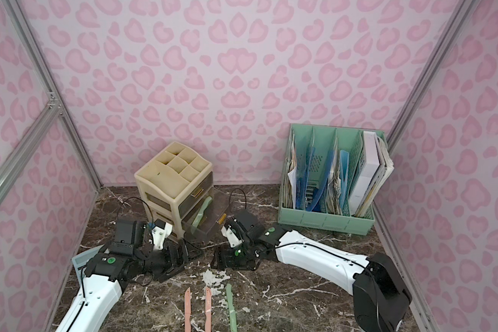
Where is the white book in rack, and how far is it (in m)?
(375, 165), 0.937 m
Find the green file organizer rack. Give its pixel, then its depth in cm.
(330, 174), 95.1 cm
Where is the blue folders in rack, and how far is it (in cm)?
(304, 165), 98.6 cm
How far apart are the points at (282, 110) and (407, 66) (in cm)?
39.9
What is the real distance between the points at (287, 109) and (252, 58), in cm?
21.9
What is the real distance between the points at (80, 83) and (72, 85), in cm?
2.6
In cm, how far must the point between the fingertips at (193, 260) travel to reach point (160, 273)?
10.5
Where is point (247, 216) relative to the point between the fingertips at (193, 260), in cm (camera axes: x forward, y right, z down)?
-6.2, 13.9, -11.8
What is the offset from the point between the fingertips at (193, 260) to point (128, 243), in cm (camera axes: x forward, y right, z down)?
-16.0, -12.2, -6.4
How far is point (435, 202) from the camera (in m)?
0.912
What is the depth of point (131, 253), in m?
0.603
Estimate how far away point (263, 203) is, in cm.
117.0
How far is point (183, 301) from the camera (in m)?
0.902
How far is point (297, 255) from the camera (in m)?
0.583
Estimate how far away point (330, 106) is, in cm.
101.1
